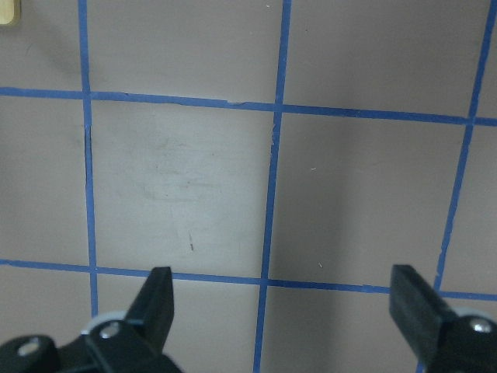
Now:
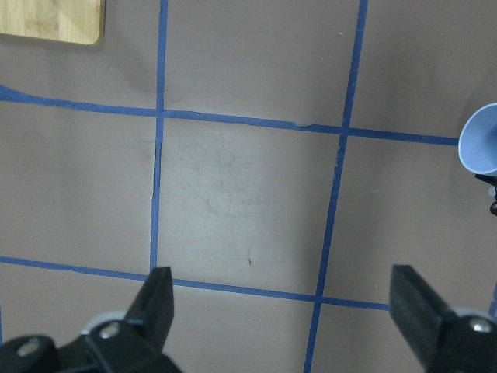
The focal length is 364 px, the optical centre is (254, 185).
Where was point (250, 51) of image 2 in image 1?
[176, 27]
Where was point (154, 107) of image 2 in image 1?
[80, 89]
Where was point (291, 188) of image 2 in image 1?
[228, 169]
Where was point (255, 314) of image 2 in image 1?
[200, 300]
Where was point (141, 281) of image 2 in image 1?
[81, 272]
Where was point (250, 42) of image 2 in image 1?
[175, 17]
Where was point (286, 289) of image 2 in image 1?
[230, 273]
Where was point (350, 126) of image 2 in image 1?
[284, 102]
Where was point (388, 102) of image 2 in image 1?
[321, 76]
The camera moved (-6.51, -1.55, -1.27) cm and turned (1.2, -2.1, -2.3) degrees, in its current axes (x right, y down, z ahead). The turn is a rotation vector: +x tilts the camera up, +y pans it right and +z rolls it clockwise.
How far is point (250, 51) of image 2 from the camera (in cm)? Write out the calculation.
Same point in image 1: (176, 27)
Lens distortion: small
Without the rotation = (176, 27) rotated by (-1.2, 2.1, 2.3) degrees = (197, 34)
Disparity in x = 197 - 250 = -53 px
Pixels from centre = 197 - 254 = -57 px
Depth = (focal length * move right - pixels from centre * move ahead) / disparity = (364 * (-6.51) - (-57) * (-1.27)) / (-53) = (-2369.64 - 72.39) / (-53) = -2442.03 / (-53) = 46.1 cm
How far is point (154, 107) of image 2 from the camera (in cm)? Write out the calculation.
Same point in image 1: (80, 89)
Lens distortion: small
Without the rotation = (80, 89) rotated by (-1.2, 2.1, 2.3) degrees = (101, 92)
Disparity in x = 101 - 154 = -53 px
Pixels from centre = 101 - 254 = -153 px
Depth = (focal length * move right - pixels from centre * move ahead) / disparity = (364 * (-6.51) - (-153) * (-1.27)) / (-53) = (-2369.64 - 194.31) / (-53) = -2563.95 / (-53) = 48.4 cm
